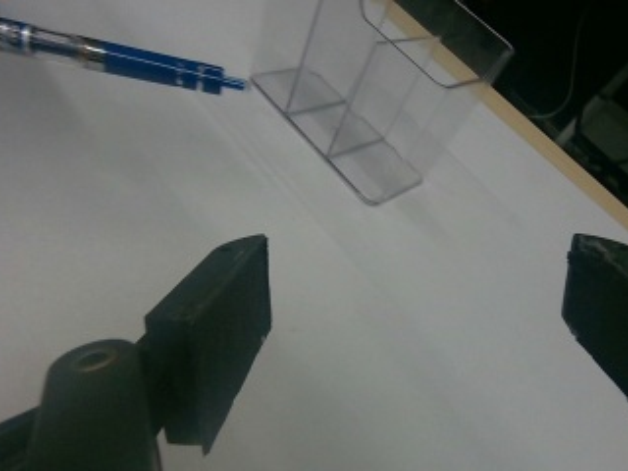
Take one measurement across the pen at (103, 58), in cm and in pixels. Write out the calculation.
True size ≈ 1.2 cm
Edges: (101, 71), (108, 41)
Size in the image = √((108 − 101)² + (71 − 41)²) = 31 px
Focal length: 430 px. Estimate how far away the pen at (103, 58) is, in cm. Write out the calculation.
Depth = focal length × true size / size in the image = 430 × 1.2 / 31 = 16.6 cm
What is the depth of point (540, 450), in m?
0.200
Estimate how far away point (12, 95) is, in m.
0.199
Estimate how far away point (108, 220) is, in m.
0.181
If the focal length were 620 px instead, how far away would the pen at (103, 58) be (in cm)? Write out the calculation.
Depth = focal length × true size / size in the image = 620 × 1.2 / 31 = 24.0 cm
